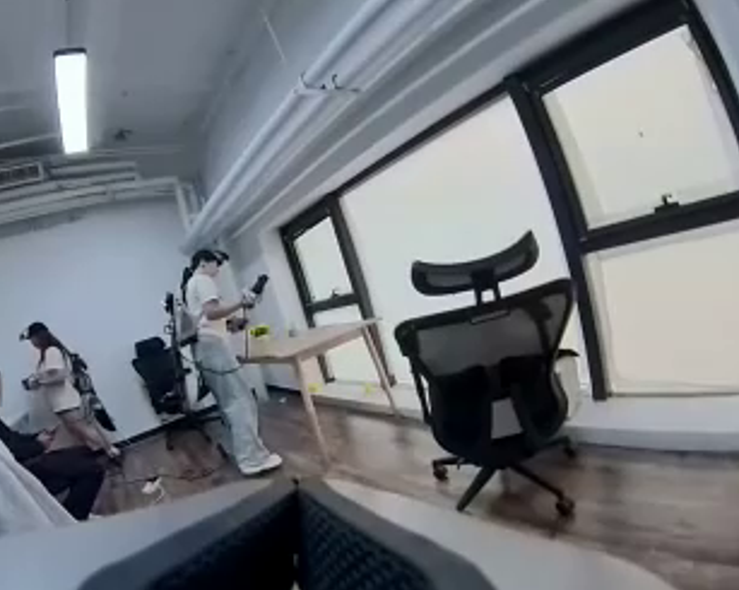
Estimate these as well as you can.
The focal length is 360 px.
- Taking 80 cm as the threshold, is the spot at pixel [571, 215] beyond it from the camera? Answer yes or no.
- yes
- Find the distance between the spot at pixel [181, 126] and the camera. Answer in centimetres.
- 338.7 cm
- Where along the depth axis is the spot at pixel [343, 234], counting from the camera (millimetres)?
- 2844 mm
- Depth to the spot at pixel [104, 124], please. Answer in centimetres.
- 271.2 cm
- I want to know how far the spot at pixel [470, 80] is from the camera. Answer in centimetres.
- 159.0 cm
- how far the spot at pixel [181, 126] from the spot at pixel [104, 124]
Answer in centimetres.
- 85.3 cm
